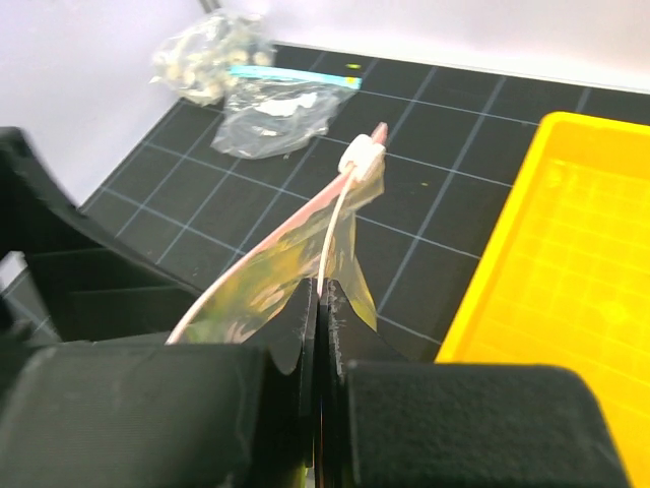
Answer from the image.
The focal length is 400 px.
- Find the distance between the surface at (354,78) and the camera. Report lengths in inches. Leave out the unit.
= 25.2
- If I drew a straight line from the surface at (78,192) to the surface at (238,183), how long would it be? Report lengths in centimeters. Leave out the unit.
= 31.1
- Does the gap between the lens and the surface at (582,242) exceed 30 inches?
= No.
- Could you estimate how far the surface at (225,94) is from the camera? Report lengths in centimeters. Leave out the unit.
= 67.7
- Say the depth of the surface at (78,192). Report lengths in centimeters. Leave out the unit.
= 68.3
